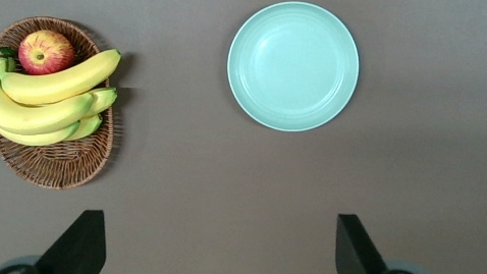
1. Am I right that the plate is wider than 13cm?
Yes.
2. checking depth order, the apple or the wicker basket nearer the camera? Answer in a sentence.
Of the two, the apple and the wicker basket, the one nearest the camera is the apple.
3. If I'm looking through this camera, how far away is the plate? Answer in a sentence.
Along the camera's viewing axis, the plate is 62.4cm out.
